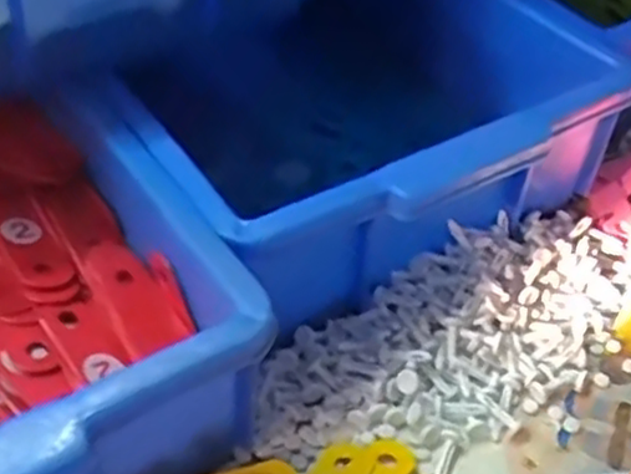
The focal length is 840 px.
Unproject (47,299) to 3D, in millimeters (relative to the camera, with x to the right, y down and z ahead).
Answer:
(-113, 26, 356)

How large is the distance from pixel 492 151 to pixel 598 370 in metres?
0.119

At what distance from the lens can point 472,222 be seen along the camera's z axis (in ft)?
1.464

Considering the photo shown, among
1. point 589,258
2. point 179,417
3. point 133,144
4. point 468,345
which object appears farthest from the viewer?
point 589,258

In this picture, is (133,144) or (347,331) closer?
(133,144)

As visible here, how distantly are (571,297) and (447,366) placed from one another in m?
0.083

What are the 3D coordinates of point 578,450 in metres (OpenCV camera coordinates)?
(0.117, 0.096, 0.372)

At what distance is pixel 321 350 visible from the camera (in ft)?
1.304

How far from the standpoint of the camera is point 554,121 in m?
0.406

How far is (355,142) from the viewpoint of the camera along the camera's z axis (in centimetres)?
49.8

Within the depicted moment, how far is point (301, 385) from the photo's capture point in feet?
1.279

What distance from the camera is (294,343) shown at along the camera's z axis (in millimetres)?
394

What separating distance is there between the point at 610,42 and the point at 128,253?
27.0cm

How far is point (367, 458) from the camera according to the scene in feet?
1.178

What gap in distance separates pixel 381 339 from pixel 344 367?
0.072 ft

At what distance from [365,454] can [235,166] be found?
0.205m

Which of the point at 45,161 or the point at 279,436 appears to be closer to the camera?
the point at 279,436

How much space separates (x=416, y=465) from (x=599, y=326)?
0.420 feet

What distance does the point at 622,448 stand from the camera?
374 mm

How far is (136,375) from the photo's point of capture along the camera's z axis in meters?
0.272

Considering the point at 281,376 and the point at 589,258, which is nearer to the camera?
the point at 281,376

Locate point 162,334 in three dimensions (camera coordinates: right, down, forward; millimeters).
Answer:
(-64, 40, 350)

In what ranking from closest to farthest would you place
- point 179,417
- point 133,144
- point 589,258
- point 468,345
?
point 179,417 → point 133,144 → point 468,345 → point 589,258
